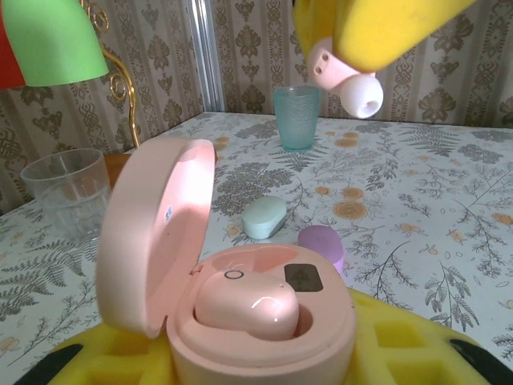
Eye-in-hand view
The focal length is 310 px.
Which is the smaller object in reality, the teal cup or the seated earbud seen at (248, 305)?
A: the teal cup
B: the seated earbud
B: the seated earbud
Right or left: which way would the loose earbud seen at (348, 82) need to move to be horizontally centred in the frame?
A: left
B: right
A: left
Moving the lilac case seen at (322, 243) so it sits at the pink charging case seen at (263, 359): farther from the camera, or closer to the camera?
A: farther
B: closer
B: closer
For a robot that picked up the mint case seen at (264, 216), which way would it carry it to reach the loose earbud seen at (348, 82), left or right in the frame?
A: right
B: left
A: right
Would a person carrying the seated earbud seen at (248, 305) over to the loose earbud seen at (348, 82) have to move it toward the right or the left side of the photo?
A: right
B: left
A: right
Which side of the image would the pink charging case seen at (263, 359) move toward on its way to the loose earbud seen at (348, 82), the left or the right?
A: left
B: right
B: right
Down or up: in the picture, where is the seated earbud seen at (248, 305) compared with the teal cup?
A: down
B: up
A: down
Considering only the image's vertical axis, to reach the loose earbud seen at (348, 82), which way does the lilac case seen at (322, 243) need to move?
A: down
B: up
B: up
